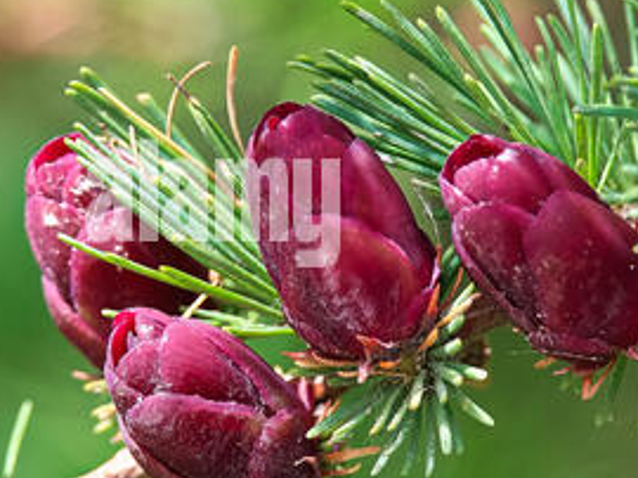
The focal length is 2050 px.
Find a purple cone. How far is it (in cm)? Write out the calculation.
Pixel: (348, 235)
Edges: (277, 107), (388, 346)
Apparent size = √((388 - 277)² + (346 - 107)²) = 264 px
Physical size ≈ 1.5 cm
Distance = focal length × physical size / apparent size = 2050 × 1.5 / 264 = 11.6 cm
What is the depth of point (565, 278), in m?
0.11
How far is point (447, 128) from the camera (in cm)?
12.3
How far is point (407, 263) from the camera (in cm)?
11.7
